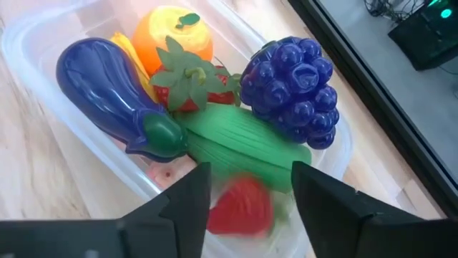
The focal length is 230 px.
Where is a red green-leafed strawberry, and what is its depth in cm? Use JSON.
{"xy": [240, 216], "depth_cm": 12.6}
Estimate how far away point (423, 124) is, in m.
1.742
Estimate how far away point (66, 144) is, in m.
0.140
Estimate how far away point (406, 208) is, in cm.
22.0
